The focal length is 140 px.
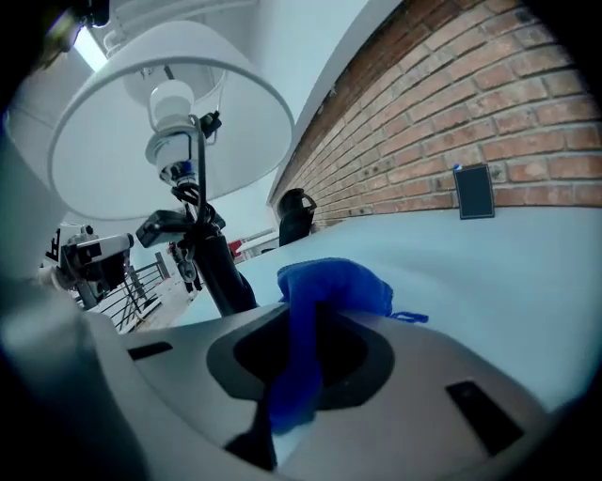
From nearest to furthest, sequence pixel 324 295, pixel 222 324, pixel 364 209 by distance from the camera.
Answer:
pixel 222 324
pixel 324 295
pixel 364 209

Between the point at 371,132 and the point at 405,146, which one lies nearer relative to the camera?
the point at 405,146

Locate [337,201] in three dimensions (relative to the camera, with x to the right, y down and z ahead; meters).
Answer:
(0.239, -0.239, 0.957)

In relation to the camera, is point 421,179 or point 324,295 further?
point 421,179

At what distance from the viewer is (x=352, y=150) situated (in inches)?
25.38

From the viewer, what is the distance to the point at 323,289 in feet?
0.314

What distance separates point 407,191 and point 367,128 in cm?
32.6

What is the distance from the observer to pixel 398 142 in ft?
1.359

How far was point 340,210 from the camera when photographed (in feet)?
3.129

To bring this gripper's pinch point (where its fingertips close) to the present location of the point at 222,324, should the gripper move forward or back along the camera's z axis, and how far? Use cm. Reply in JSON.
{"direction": "back", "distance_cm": 4.3}

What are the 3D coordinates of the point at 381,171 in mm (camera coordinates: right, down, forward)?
(342, -281, 543)

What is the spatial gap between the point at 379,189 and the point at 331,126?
467 mm

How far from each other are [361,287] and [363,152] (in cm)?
69.7

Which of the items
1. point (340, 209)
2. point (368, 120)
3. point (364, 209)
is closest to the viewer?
point (368, 120)

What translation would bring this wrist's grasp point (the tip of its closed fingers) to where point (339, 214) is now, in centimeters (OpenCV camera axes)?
(26.6, -20.5, 88.2)

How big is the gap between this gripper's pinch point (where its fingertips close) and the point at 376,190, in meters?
0.670

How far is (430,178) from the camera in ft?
1.192

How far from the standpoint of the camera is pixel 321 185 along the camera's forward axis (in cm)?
106.9

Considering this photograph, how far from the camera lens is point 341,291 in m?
0.098

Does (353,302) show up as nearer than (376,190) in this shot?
Yes

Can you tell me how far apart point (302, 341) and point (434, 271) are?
203 millimetres

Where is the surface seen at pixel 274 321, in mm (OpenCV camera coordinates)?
(-17, 52, 77)

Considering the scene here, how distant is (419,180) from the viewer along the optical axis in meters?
0.406

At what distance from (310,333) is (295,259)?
1.163 ft

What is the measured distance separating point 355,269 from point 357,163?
0.714m

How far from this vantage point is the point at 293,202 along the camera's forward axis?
81.2cm

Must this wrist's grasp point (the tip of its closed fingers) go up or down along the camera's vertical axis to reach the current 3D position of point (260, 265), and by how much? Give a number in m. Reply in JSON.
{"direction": "down", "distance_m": 0.057}
